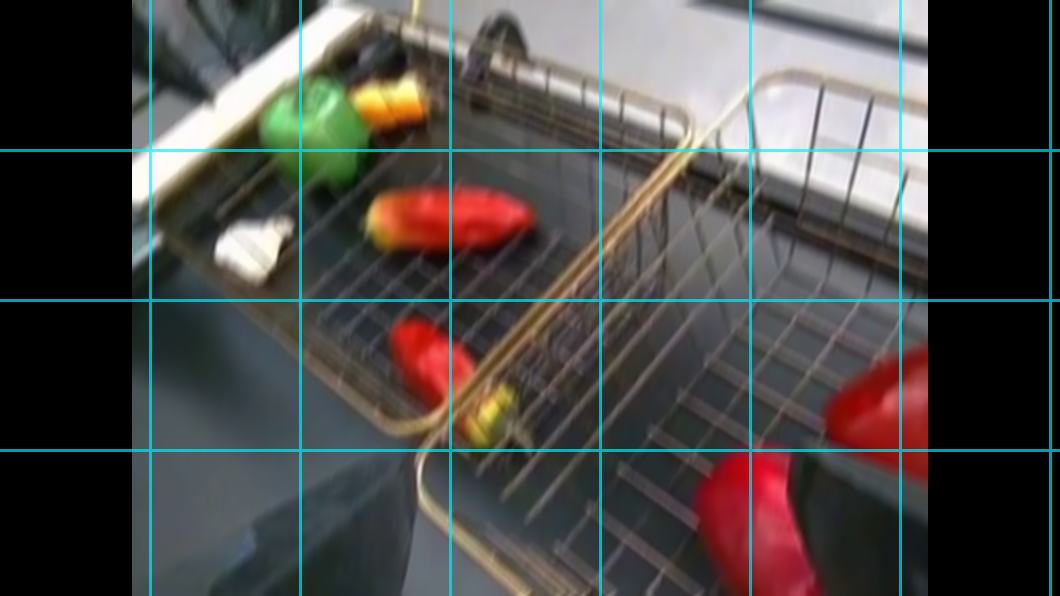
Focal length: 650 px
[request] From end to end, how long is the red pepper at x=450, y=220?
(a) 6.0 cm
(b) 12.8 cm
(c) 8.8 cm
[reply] b
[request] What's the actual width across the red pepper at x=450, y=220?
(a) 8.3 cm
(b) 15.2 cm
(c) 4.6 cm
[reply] c
